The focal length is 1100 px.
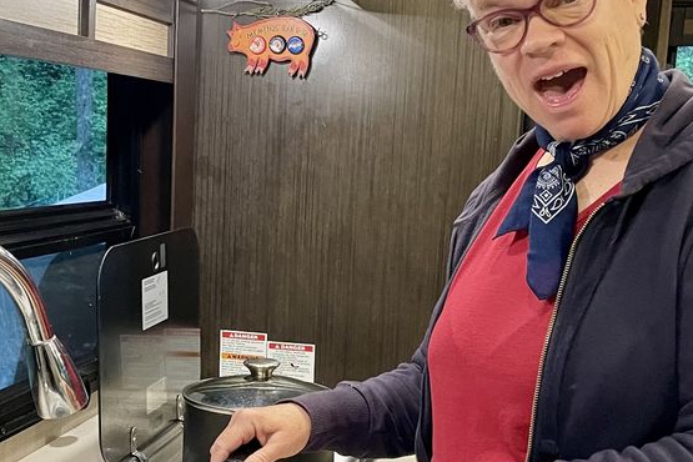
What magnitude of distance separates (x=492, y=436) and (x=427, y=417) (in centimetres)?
19

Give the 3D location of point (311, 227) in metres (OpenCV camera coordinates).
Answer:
(-0.07, -0.01, 2.18)

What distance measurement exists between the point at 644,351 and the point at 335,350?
1.15 metres

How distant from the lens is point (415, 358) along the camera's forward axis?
1.53m

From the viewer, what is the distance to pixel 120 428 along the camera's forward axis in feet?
5.85

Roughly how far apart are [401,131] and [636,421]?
1.12 meters

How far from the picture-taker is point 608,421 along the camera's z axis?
1.11 meters

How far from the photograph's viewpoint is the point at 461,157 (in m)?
2.13

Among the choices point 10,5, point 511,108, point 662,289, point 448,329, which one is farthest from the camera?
point 511,108

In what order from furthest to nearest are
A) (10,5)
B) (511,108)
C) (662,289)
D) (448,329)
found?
(511,108) → (10,5) → (448,329) → (662,289)

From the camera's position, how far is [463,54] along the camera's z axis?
82.9 inches

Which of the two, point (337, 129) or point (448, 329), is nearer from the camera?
point (448, 329)

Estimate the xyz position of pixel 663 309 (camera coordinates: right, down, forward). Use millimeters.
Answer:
(301, 76, 1083)

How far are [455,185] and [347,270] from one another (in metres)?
0.26

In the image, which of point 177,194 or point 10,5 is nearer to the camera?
point 10,5

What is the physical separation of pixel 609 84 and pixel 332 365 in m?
1.13

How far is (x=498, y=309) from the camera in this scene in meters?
1.23

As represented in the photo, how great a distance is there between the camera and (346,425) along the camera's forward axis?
4.74ft

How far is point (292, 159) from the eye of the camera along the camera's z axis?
2176mm

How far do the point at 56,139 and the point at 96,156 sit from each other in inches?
6.5

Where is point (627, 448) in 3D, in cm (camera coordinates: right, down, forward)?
(27, 21, 107)

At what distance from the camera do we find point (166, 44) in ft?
6.93
